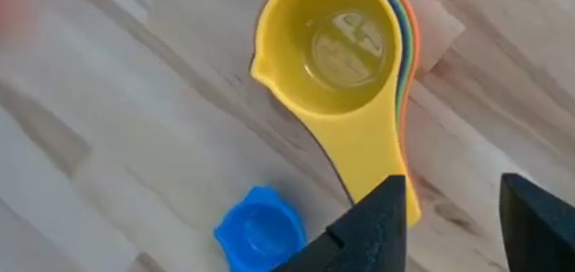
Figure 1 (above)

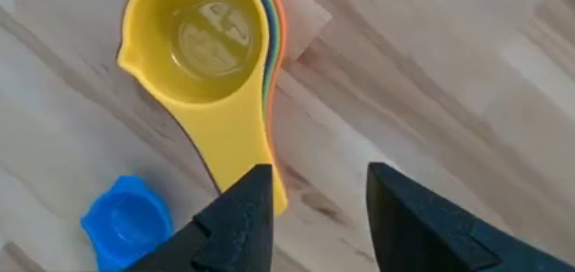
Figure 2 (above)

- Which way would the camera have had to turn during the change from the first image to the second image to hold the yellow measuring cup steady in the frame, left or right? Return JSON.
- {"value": "left"}
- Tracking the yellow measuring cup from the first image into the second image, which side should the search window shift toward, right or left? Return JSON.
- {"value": "left"}
